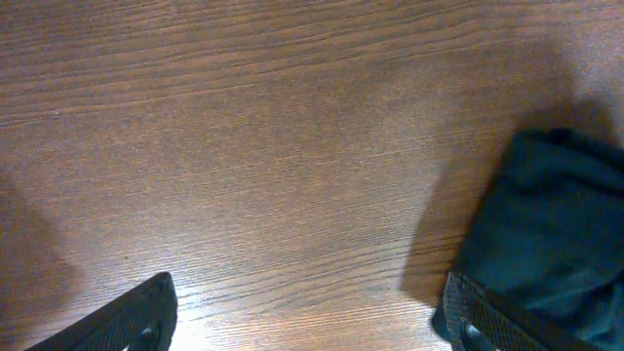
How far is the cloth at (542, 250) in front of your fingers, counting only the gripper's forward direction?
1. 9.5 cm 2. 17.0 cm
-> 1.
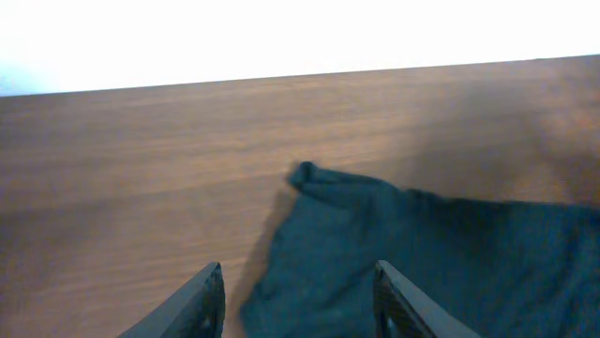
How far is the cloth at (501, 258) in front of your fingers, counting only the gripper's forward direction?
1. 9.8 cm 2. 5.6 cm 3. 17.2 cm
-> 3.
